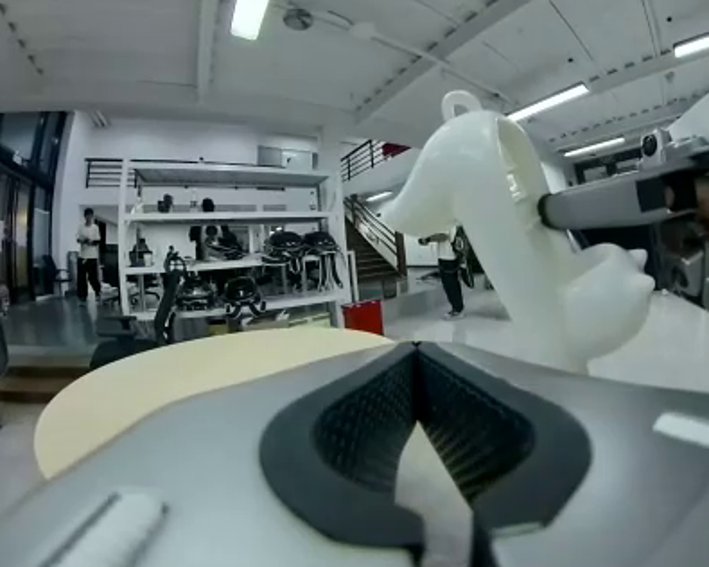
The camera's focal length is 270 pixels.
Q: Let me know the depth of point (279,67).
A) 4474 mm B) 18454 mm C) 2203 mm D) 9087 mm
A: C
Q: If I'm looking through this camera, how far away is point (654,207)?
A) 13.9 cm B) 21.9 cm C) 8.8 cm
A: C
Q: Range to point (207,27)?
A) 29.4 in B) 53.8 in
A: B
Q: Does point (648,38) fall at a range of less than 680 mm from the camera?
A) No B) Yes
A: A
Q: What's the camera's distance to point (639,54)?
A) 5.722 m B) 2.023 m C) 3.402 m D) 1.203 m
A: D
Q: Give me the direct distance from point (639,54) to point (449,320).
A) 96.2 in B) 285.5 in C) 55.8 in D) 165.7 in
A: D
